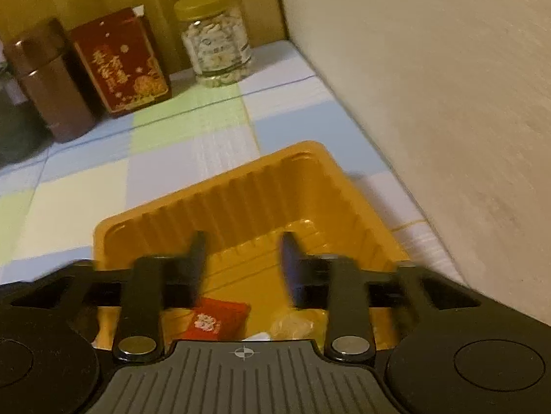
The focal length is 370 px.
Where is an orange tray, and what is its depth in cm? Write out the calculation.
Pixel: (297, 190)
Edges: (218, 175), (275, 319)
Size in pixels = sqrt((275 - 218)**2 + (319 - 175)**2) = 155 px
Physical size ~ 12.7 cm
Distance = focal length * physical size / size in pixels = 370 * 12.7 / 155 = 30.3 cm
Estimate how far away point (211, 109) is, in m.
0.52
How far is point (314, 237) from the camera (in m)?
0.31
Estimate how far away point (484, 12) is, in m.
0.15
